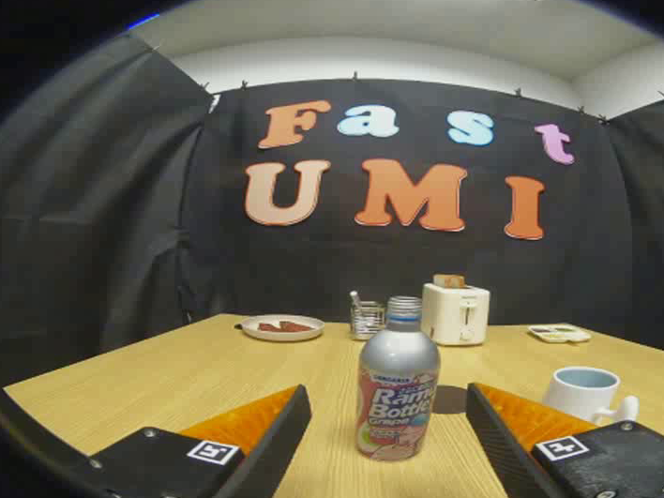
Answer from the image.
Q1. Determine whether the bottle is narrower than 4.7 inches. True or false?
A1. True.

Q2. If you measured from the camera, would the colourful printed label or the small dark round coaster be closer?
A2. The colourful printed label.

